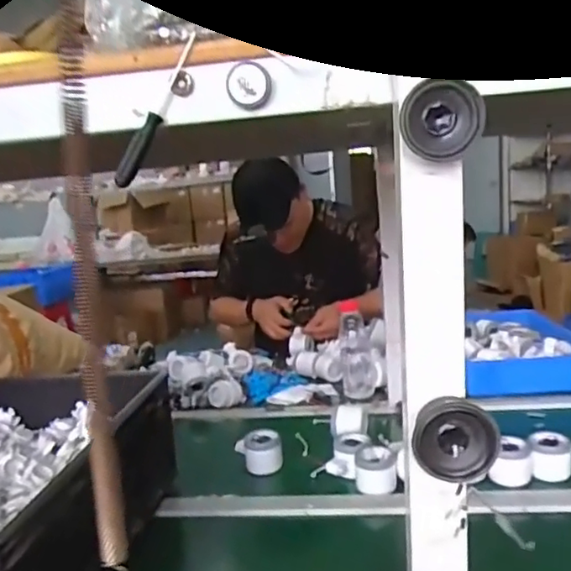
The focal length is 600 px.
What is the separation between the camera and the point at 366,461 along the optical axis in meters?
0.871

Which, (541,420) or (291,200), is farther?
(291,200)

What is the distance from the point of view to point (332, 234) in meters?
1.667

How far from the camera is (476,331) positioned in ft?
4.821

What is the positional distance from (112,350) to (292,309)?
49.9 centimetres

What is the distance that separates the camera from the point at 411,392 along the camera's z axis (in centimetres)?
41.7

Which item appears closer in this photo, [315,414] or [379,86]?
[379,86]

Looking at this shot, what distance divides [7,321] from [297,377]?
592 millimetres

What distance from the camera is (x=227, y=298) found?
176.8 centimetres

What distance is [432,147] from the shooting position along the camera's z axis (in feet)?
1.202

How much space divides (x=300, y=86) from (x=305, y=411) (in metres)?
0.828

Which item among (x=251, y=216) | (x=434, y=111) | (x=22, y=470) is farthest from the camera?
(x=251, y=216)

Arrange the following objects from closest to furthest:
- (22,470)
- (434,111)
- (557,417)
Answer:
(434,111) → (22,470) → (557,417)

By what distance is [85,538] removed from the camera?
633 millimetres

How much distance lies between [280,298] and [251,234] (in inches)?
9.46

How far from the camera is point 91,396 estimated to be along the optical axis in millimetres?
929

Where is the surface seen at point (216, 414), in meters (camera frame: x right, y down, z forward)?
(-0.139, 0.258, 1.197)

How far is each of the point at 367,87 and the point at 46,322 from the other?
3.355 ft

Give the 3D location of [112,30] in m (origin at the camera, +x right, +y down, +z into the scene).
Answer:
(-0.130, -0.192, 0.450)

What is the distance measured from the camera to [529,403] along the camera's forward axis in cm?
116.0

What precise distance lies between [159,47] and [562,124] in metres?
0.808

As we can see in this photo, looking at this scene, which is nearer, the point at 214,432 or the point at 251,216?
the point at 214,432

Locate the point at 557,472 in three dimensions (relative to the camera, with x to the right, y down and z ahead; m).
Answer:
(0.382, 0.263, 0.841)
